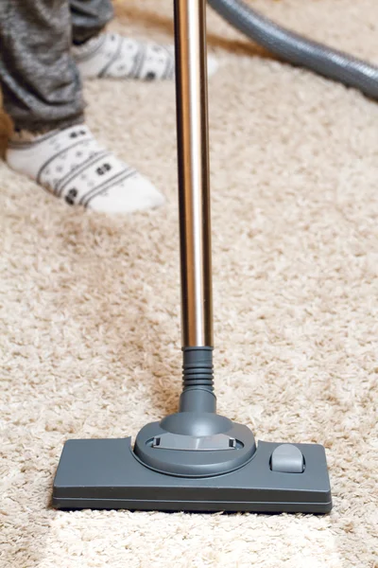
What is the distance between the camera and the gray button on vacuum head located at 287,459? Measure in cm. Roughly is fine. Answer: Roughly 105 cm from the viewpoint.
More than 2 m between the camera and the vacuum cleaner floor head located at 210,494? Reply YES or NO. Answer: NO
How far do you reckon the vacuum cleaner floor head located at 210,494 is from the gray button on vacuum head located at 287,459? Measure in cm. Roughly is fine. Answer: They're about 8 cm apart.
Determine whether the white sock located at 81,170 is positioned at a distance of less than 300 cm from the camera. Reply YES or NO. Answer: YES
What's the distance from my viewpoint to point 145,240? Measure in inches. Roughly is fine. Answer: About 61 in.
